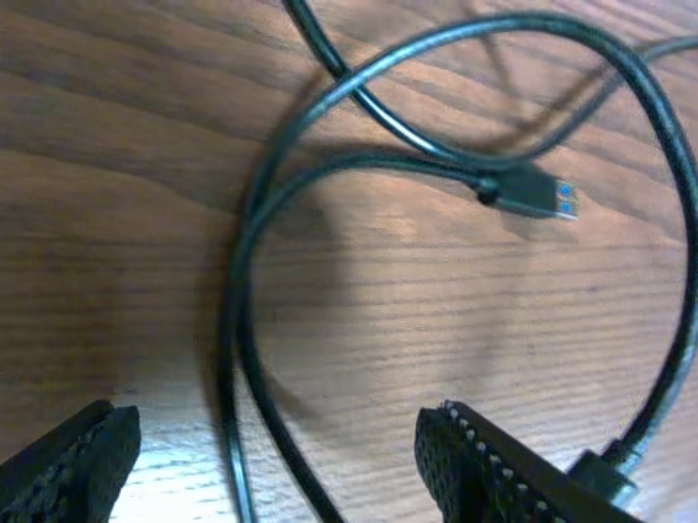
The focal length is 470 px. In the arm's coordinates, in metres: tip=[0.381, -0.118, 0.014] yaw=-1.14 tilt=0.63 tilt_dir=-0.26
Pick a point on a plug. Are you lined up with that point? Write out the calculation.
Plug: pixel (524, 191)
Going straight down, the gripper lands at: (237, 401)
Gap right in the picture ≈ 0.094 m
Gap up in the picture ≈ 0.058 m
Picture right, in the arm's axes = (cos(yaw), sin(yaw)) = (cos(-1.14), sin(-1.14)) = (0.418, -0.909)
Picture up, in the arm's axes = (-sin(yaw), cos(yaw)) = (0.909, 0.418)
Move = gap right × picture right + gap up × picture up = 0.094 × (0.418, -0.909) + 0.058 × (0.909, 0.418) = (0.092, -0.061) m
Goal = tip + move = (0.381, -0.118) + (0.092, -0.061) = (0.473, -0.179) m
Distance to move = √(0.092² + (-0.061)²) = 0.110 m
Lined up (within 0.02 m)? 0.110 ≥ 0.02, so no
